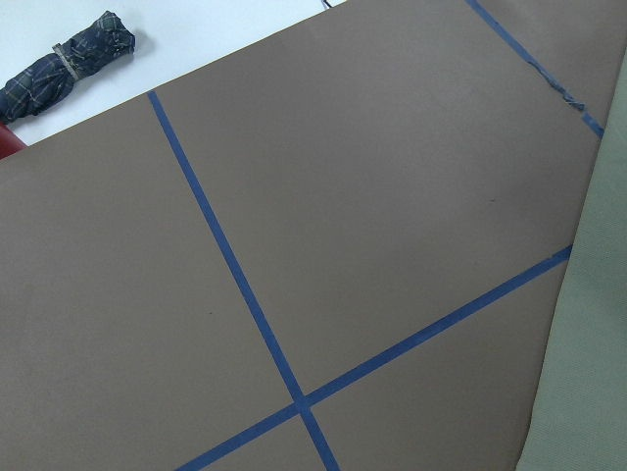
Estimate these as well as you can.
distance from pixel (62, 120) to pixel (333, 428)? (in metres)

~0.574 m

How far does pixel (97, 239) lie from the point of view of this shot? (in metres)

Close to 0.472 m.

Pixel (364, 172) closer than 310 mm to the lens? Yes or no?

No.

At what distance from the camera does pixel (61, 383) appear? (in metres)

It's about 0.417 m away.

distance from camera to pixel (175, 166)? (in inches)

The camera is 19.7 in from pixel (175, 166).

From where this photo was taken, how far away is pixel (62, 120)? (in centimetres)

Close to 65.9 cm.

